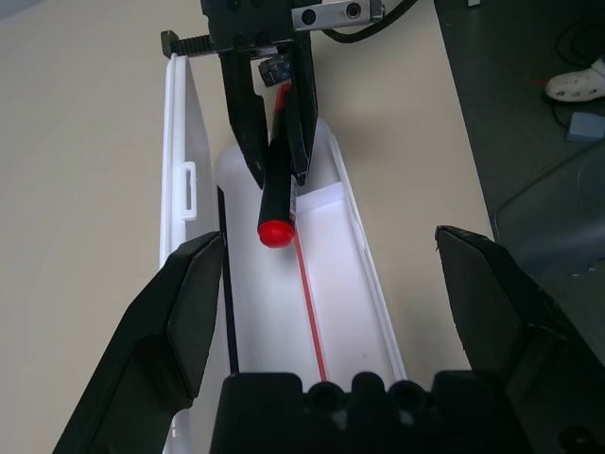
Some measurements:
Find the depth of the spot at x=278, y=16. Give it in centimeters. 19.3 centimetres, roughly.
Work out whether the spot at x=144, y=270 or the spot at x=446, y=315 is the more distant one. The spot at x=144, y=270 is deeper.
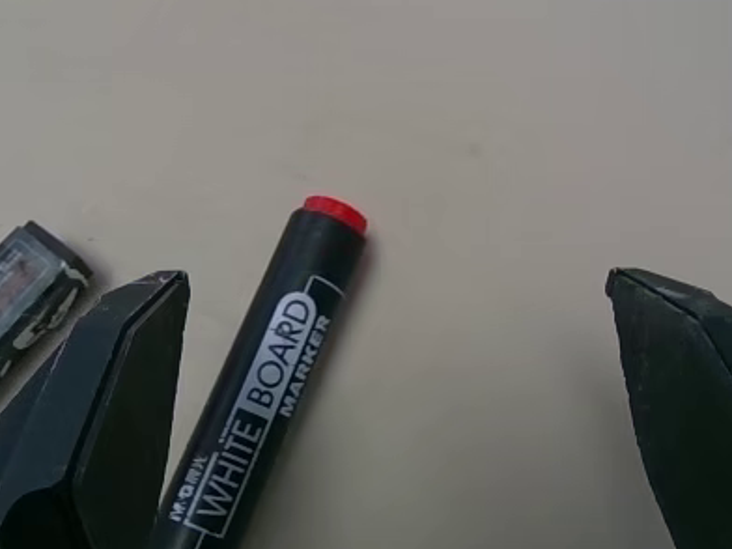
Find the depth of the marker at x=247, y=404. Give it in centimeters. 14.3 centimetres, roughly.
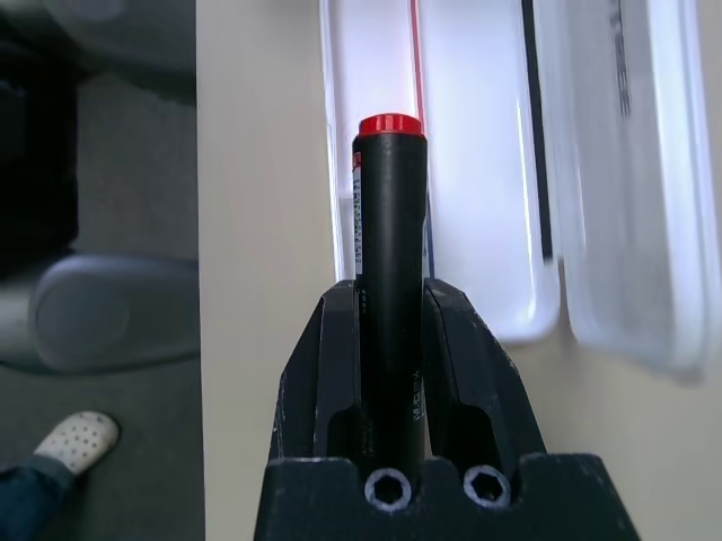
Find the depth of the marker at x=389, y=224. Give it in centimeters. 10.7 centimetres, roughly.
